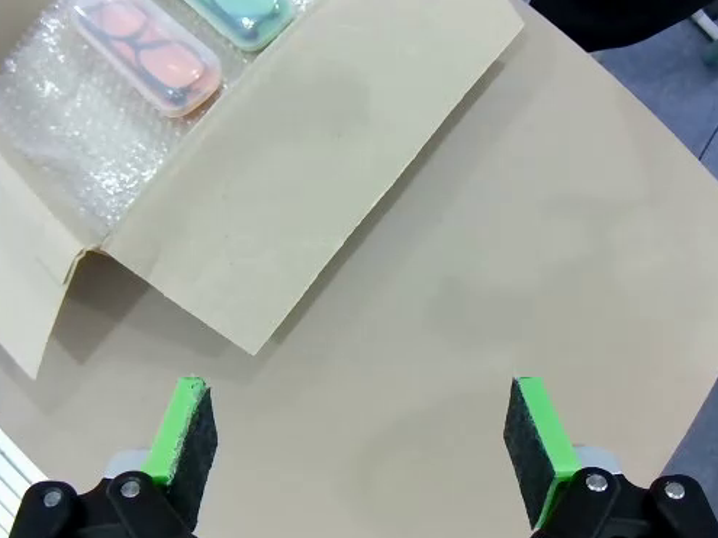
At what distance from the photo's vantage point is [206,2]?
0.38m

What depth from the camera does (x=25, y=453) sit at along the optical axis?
371mm

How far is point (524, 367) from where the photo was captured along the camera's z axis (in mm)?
406

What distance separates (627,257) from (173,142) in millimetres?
395

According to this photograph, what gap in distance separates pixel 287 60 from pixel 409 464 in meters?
0.31

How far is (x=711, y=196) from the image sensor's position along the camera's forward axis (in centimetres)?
43.3

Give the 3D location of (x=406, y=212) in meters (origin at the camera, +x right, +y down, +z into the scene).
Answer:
(0.037, -0.044, 0.408)

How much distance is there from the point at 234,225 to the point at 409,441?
0.696ft

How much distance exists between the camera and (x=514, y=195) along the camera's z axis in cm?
41.6

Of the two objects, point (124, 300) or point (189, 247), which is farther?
point (124, 300)

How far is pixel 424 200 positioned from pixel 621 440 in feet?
0.90

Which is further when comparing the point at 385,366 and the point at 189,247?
the point at 385,366

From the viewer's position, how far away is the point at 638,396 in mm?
411

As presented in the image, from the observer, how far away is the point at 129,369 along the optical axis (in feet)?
1.26

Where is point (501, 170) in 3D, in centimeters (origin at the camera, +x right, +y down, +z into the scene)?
(11.6, -8.1, 41.6)

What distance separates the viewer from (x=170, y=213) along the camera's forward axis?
30.4cm

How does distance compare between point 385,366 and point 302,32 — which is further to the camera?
point 385,366

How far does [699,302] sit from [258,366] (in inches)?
15.76

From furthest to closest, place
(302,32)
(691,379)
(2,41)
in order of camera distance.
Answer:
(691,379)
(2,41)
(302,32)

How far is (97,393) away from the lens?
38.0 cm

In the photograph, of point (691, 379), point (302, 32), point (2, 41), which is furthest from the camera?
point (691, 379)

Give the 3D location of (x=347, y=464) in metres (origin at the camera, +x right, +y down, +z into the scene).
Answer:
(-0.011, 0.152, 0.391)

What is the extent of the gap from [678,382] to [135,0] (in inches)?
23.81
